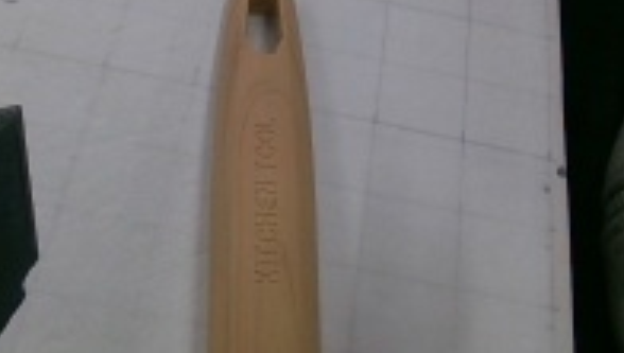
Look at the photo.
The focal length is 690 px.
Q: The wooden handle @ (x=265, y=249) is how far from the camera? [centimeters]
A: 14.2 cm
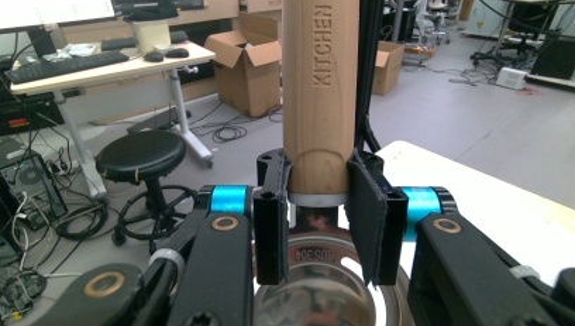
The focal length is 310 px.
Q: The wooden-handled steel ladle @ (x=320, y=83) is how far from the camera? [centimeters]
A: 9.7 cm
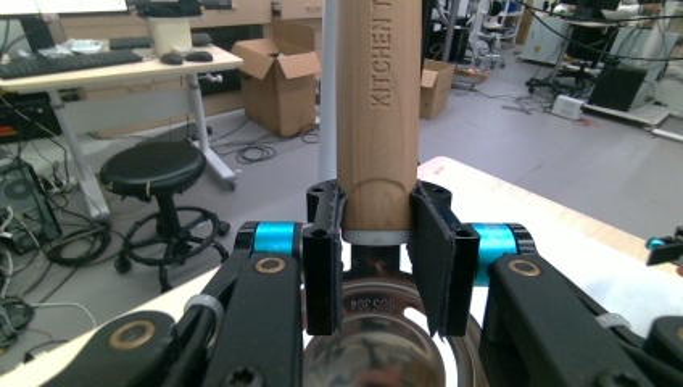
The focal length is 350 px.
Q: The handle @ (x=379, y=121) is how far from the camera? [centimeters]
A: 9.9 cm
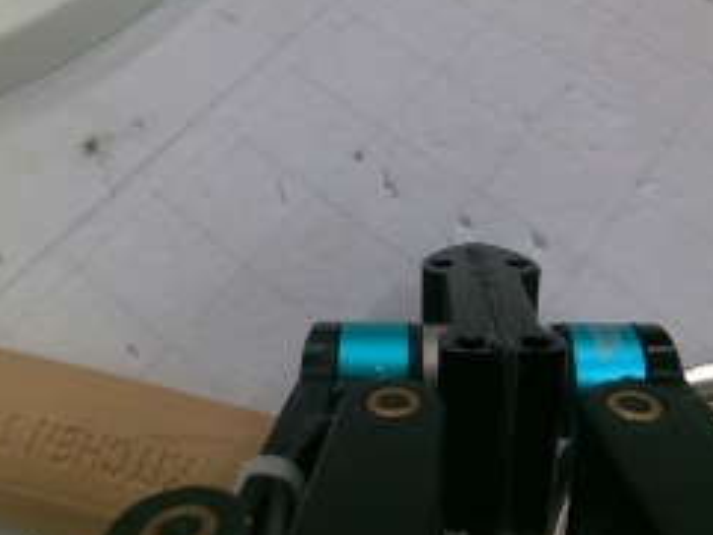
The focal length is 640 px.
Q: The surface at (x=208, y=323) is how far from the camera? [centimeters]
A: 11.2 cm
